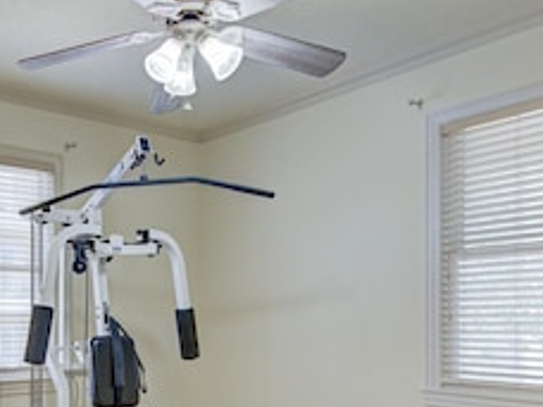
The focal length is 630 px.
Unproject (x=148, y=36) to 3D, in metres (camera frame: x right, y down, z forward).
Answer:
(-0.45, -0.59, 2.35)

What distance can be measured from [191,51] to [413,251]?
6.56ft

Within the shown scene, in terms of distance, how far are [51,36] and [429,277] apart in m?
2.36

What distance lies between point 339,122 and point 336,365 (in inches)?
58.5

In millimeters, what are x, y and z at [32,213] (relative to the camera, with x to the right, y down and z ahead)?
(-1345, 33, 3421)

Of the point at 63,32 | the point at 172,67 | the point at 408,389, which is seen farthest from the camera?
the point at 408,389

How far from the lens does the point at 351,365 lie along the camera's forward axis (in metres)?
3.97

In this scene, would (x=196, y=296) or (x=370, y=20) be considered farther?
(x=196, y=296)

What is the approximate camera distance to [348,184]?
4.16 metres

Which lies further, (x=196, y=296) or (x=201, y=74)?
(x=196, y=296)

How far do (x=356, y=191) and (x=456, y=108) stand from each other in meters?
0.67

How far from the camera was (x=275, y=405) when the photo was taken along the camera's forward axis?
427 cm

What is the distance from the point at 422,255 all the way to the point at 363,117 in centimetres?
91

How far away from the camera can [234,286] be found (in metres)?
4.64

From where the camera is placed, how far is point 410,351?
3764mm

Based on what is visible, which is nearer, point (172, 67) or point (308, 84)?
point (172, 67)

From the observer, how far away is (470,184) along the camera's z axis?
374 cm

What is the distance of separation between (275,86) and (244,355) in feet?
5.91

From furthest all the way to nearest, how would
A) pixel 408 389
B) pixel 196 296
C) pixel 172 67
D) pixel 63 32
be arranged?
pixel 196 296 → pixel 408 389 → pixel 63 32 → pixel 172 67

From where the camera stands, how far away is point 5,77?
3.60 metres

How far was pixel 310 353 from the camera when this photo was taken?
4.16 metres

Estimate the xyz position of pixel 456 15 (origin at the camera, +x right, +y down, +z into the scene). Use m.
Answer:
(0.79, -0.84, 3.54)

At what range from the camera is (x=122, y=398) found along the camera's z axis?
291 centimetres
